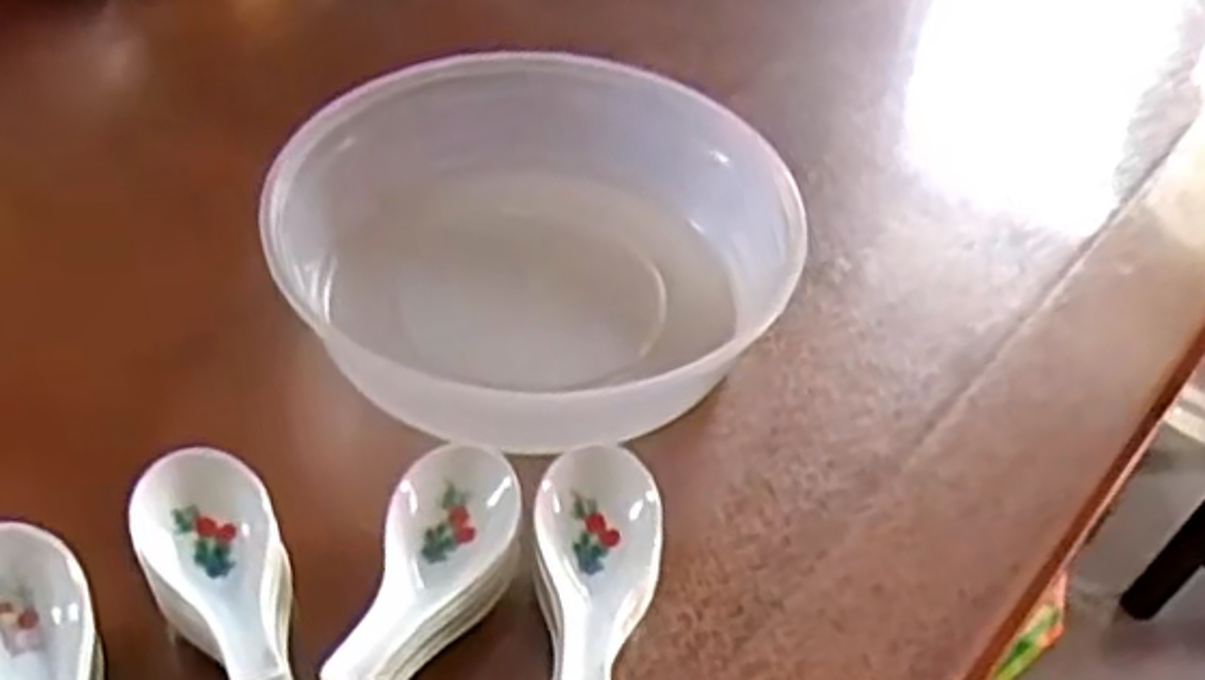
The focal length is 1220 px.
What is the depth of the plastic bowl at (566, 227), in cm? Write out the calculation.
Edges: (261, 244), (808, 244)
Real span ≈ 25.4 cm
Span in pixels = 808 - 261 = 547 px
Depth = focal length · real span / span in pixels = 1220 · 25.4 / 547 = 56.7 cm
